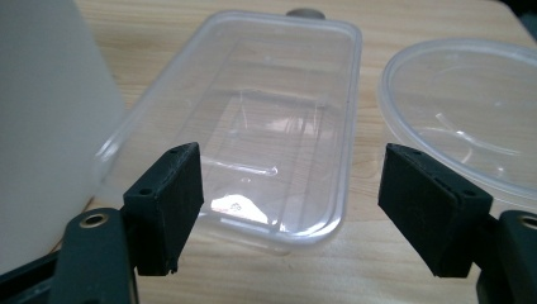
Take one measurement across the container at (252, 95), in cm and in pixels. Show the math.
True span ≈ 18.6 cm
Edges: (131, 114), (352, 141)
Apparent span = √((352 − 131)² + (141 − 114)²) = 223 px
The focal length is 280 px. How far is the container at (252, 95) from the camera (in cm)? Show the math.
Depth = focal length × true span / apparent span = 280 × 18.6 / 223 = 23.4 cm
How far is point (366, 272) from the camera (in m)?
0.15
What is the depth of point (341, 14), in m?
0.34
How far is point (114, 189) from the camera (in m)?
0.19
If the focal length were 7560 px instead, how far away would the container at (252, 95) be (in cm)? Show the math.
Depth = focal length × true span / apparent span = 7560 × 18.6 / 223 = 630.6 cm
